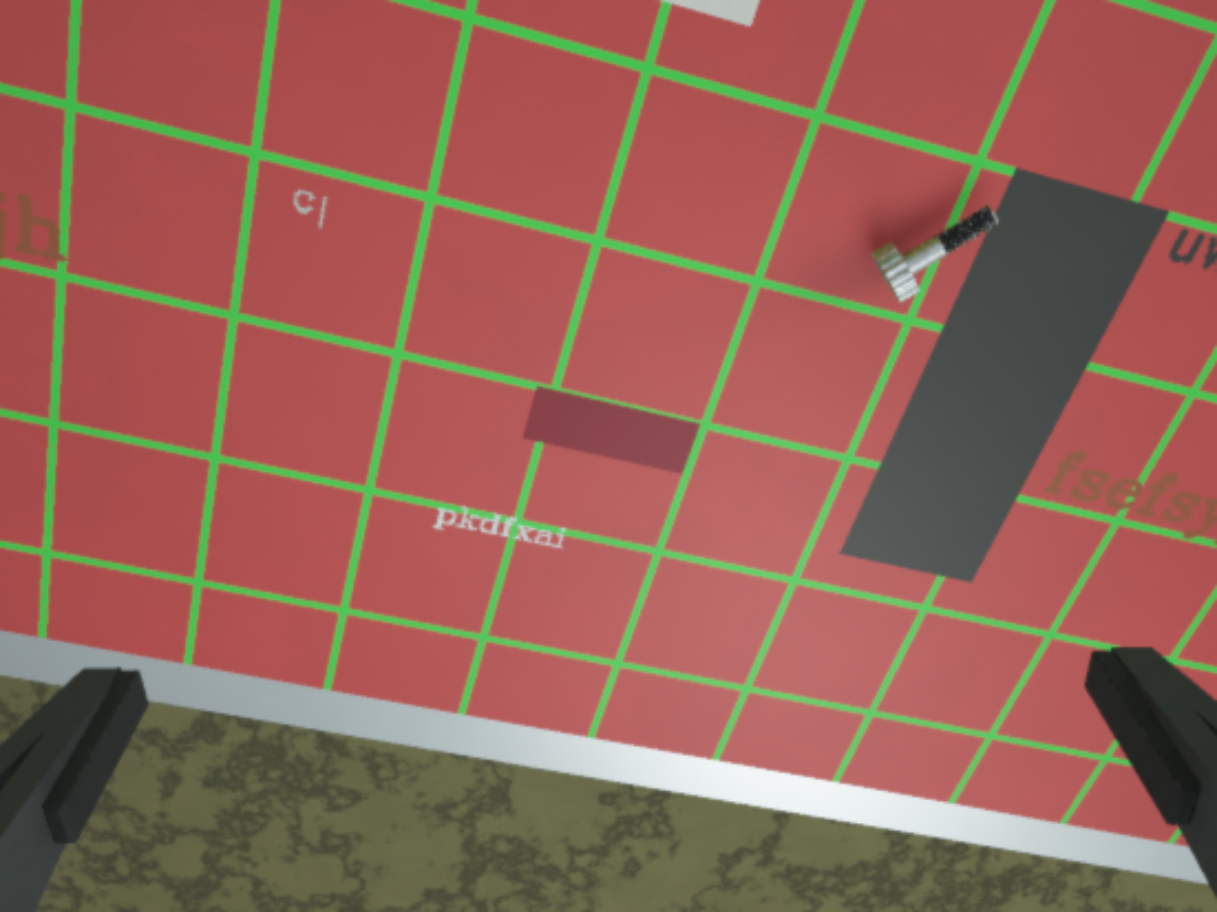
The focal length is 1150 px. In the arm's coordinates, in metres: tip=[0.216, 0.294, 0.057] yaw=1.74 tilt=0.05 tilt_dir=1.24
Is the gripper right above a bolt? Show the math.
Bolt: at (928, 252)
Going straight down, the gripper lands at: (568, 253)
Error right in the picture ~ 0.073 m
Error up in the picture ~ 0.000 m
Picture right, in the arm's axes = (cos(yaw), sin(yaw)) = (cos(1.74), sin(1.74)) = (-0.168, 0.986)
Picture up, in the arm's axes = (-sin(yaw), cos(yaw)) = (-0.986, -0.168)
Move = error right * picture right + error up * picture up = 0.073 * (-0.168, 0.986) + 0.000 * (-0.986, -0.168) = (-0.012, 0.072) m
Goal = tip + move = (0.216, 0.294) + (-0.012, 0.072) = (0.204, 0.366) m
Length of the move = sqrt((-0.012)**2 + 0.072**2) = 0.073 m
Lined up (within 0.02 m)? 0.073 >= 0.02, so no
